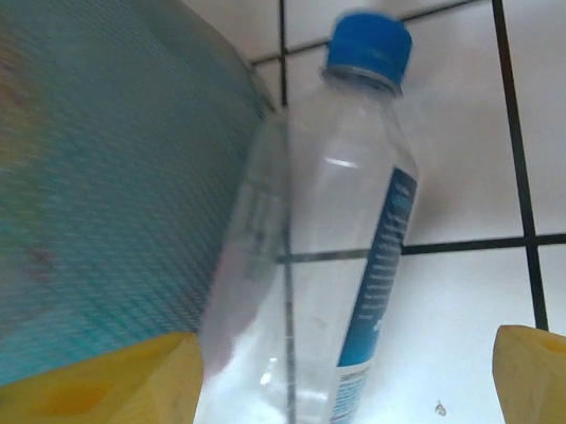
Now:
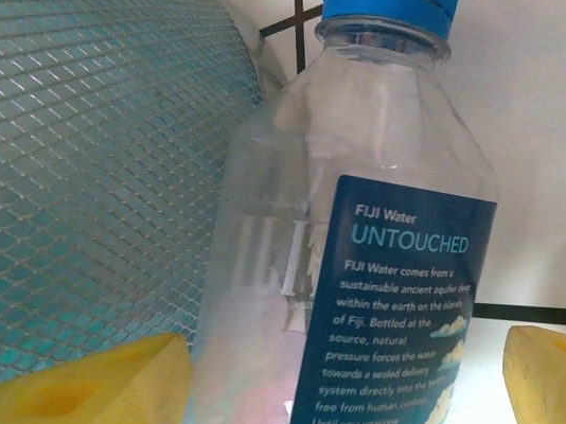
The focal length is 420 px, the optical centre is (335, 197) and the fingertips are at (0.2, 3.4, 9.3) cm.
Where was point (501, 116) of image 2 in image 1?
[428, 129]
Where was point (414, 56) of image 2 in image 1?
[381, 94]
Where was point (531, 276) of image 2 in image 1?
[439, 225]
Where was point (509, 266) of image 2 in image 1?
[425, 221]
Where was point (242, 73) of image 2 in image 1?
[249, 90]
